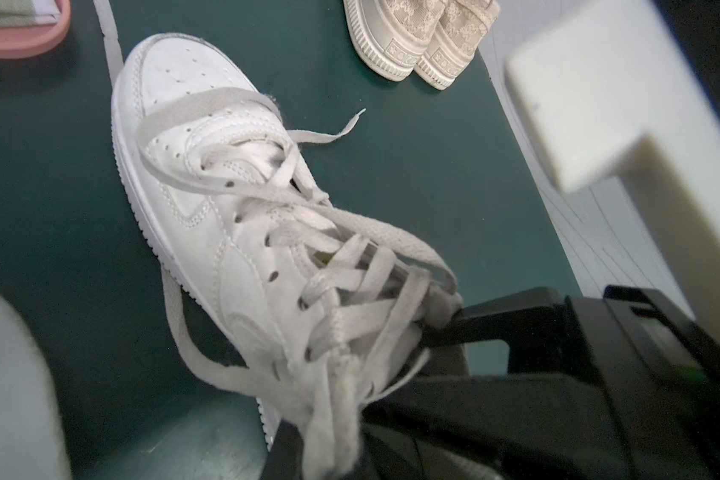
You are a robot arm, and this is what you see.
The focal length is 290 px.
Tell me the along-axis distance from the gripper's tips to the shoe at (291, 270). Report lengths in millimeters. The along-axis distance from the fingertips to the shoe at (291, 270) works out to 18 millimeters.
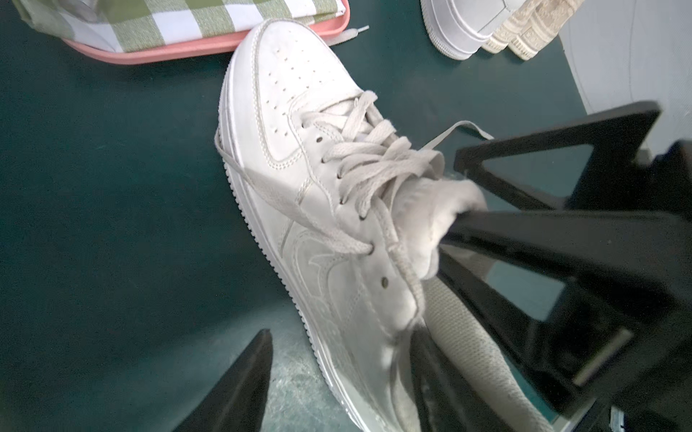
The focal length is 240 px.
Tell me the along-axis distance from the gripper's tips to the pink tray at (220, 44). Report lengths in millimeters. The along-axis distance from the fingertips to the pink tray at (220, 44) works out to 136 millimeters.
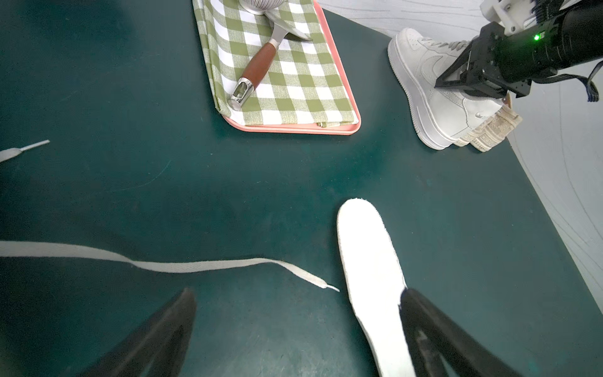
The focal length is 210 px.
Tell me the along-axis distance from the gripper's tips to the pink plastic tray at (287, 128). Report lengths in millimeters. The along-axis distance from the fingertips to the pink plastic tray at (287, 128) works out to 212 millimeters.
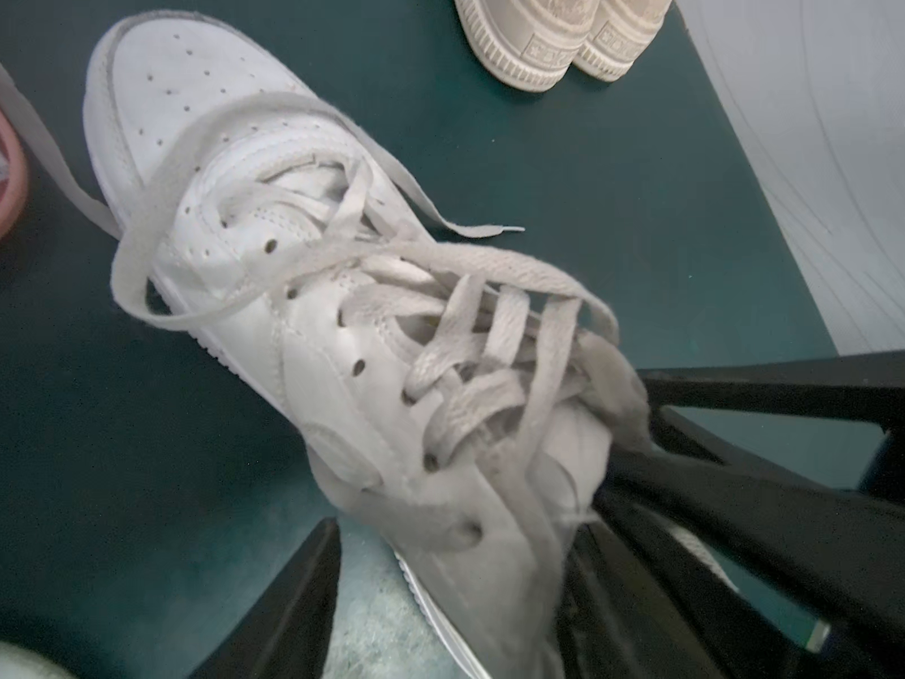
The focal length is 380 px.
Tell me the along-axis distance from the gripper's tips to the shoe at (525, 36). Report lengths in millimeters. The along-axis distance from the fingertips to the shoe at (525, 36) works out to 194 millimeters.
